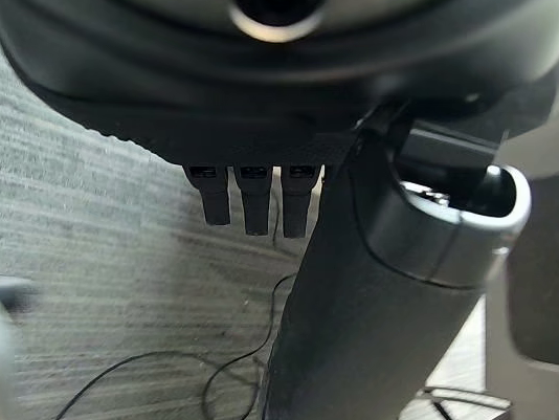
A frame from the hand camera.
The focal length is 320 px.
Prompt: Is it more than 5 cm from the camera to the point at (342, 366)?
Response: Yes

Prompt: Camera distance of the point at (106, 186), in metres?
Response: 0.628 m from the camera.

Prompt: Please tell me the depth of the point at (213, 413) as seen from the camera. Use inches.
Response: I'd say 29.1 in.

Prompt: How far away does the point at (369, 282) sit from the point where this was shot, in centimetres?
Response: That's 5.8 cm.

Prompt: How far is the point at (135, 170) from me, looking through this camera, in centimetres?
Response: Estimated at 66.8 cm.

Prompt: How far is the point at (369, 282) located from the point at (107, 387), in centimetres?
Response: It's about 72.2 cm.

